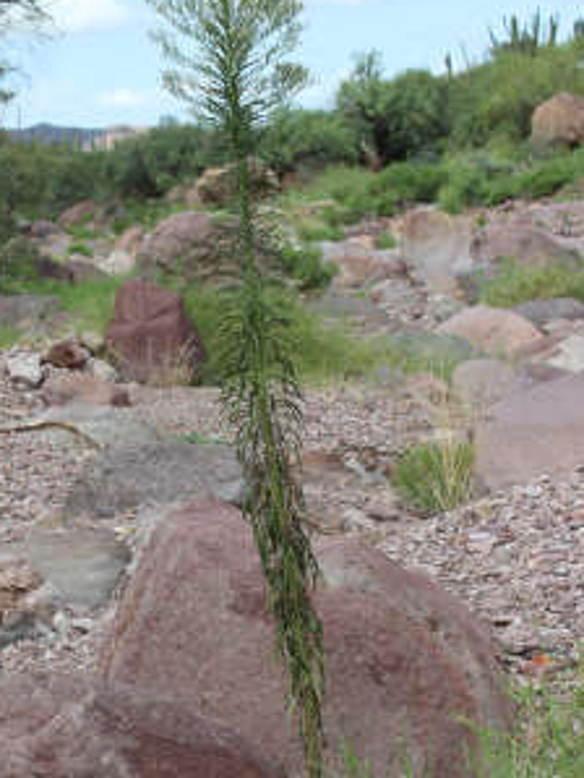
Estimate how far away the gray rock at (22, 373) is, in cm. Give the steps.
Edge pixels: (5, 370), (45, 370)
True size ≈ 26.4 cm
Size in the image = 45 − 5 = 40 px
Focal length ≈ 1340 px
Distance from the camera = focal length × true size / size in the image = 1340 × 26.4 / 40 = 884.4 cm
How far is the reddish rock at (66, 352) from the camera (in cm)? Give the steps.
Edge pixels: (43, 354), (89, 354)
True size ≈ 31.8 cm
Size in the image = 89 − 43 = 46 px
Distance from the camera = focal length × true size / size in the image = 1340 × 31.8 / 46 = 926.3 cm
